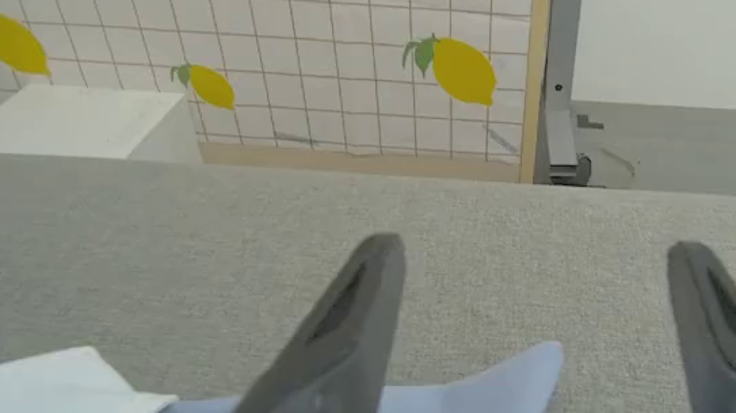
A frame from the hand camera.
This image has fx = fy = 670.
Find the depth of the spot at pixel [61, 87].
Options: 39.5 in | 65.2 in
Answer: 39.5 in
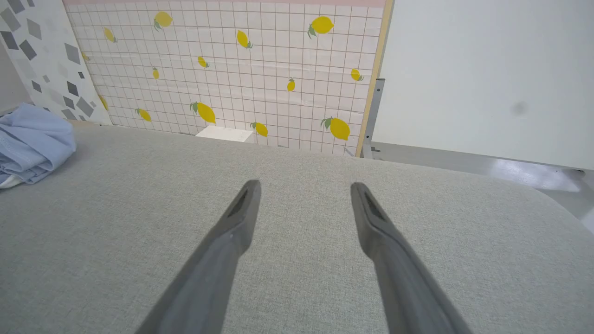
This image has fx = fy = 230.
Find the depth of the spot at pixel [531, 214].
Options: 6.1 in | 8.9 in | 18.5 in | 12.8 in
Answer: 12.8 in
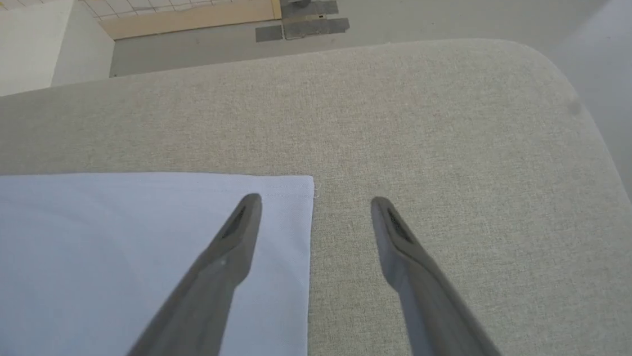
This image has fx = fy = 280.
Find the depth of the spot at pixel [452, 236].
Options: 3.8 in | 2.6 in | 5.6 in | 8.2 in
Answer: 8.2 in
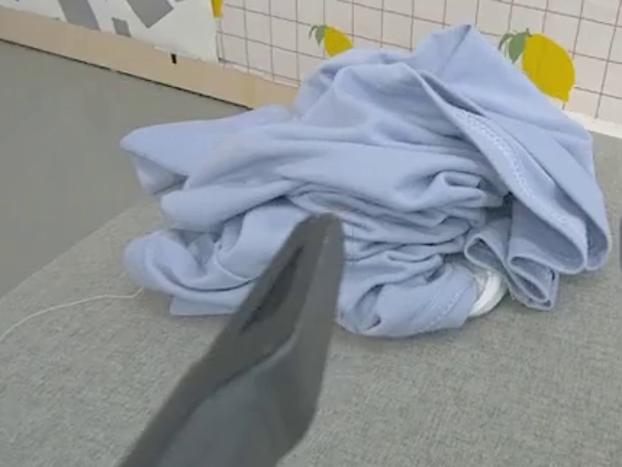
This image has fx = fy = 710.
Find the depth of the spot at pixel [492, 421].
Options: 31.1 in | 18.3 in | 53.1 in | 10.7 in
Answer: 10.7 in
